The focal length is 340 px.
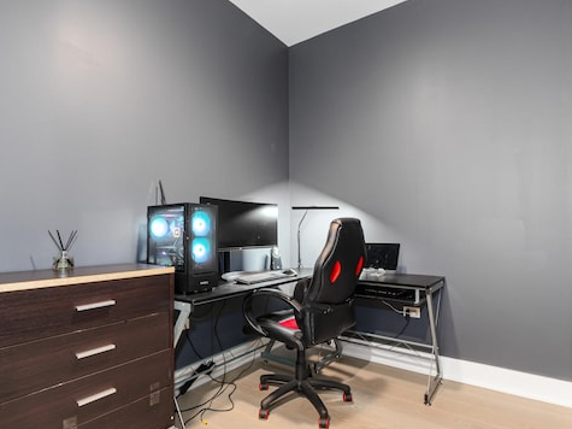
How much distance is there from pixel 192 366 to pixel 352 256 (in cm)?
141

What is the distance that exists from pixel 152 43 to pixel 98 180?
1.03 m

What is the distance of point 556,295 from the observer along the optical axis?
2326 millimetres

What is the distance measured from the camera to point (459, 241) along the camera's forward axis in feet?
8.75

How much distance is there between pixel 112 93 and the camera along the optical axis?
209cm

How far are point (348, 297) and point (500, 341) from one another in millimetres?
1235

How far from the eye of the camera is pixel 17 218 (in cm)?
163

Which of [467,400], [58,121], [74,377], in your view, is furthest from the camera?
[467,400]

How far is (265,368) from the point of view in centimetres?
278

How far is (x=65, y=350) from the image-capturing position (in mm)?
1341

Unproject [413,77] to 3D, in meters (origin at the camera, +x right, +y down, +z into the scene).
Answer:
(1.04, -1.12, 2.93)

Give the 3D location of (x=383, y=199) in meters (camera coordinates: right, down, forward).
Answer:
(0.84, -0.12, 3.02)

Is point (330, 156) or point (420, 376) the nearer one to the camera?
point (420, 376)

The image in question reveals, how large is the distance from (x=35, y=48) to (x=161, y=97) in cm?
77

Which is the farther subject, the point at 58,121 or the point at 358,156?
the point at 358,156

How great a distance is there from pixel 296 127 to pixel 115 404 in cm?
288

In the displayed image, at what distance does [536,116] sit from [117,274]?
2.80 m

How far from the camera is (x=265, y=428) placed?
193cm

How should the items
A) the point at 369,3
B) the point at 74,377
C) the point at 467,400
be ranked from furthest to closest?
1. the point at 369,3
2. the point at 467,400
3. the point at 74,377

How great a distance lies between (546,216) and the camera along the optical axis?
2383mm

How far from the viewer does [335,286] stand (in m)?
1.99

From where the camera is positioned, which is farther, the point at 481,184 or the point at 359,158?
the point at 359,158

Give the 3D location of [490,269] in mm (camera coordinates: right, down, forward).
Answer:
(1472, 400, 2543)
